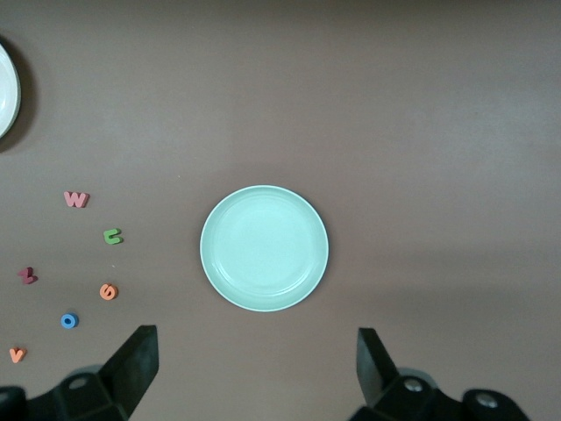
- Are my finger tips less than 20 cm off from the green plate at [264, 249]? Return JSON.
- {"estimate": false}
